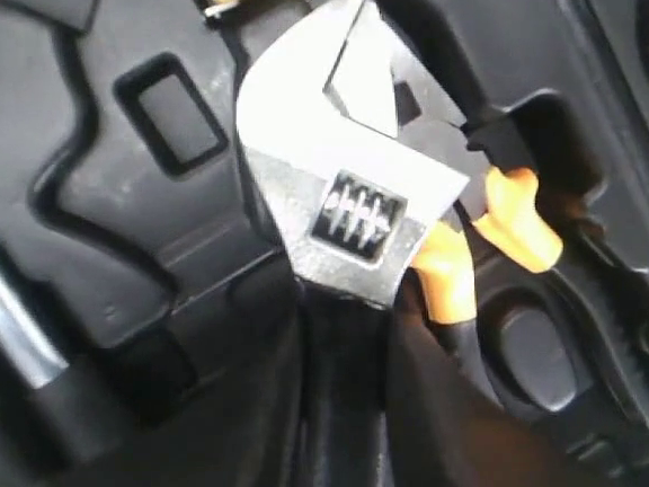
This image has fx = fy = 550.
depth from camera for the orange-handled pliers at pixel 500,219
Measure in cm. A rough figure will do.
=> 15 cm
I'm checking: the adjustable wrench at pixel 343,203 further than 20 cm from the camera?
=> no
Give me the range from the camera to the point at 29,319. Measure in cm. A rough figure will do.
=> 14 cm
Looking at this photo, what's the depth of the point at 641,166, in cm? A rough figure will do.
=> 14 cm
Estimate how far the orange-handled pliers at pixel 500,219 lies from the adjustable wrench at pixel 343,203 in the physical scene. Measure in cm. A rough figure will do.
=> 6 cm
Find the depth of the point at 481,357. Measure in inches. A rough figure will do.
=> 6 in
